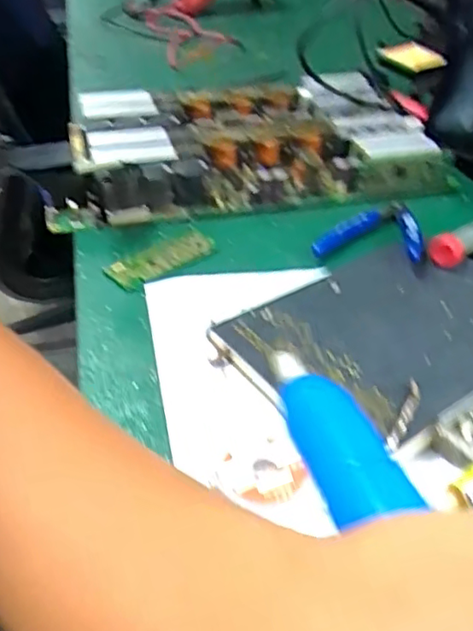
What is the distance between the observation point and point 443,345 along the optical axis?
391 millimetres

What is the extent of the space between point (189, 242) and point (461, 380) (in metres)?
0.23

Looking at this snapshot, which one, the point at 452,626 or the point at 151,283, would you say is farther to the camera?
the point at 151,283

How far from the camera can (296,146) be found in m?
0.57

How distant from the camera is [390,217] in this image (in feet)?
1.72

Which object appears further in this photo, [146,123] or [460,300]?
[146,123]

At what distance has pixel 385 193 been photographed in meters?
0.55

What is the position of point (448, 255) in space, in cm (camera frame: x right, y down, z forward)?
(15.4, -4.3, 45.3)

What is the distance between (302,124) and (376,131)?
2.76 inches

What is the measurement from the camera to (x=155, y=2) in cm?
98.2

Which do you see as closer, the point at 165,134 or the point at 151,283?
the point at 151,283

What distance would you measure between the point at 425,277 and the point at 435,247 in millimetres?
25

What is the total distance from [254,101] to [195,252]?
238 millimetres

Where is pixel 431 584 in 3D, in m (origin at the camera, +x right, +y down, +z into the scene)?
(0.037, 0.051, 0.118)

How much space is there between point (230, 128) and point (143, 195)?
129mm

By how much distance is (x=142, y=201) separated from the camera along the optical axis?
0.51 m

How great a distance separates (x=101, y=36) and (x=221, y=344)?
0.69m

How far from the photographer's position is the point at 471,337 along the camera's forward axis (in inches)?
15.72

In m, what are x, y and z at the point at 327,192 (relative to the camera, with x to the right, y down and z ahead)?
(0.081, -0.109, 0.552)

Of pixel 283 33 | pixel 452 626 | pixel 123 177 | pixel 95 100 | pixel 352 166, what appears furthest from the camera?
pixel 283 33

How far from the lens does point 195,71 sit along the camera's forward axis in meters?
0.83

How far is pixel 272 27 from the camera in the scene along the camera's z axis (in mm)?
974

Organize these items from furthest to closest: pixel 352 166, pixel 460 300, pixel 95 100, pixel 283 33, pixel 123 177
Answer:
pixel 283 33
pixel 95 100
pixel 352 166
pixel 123 177
pixel 460 300
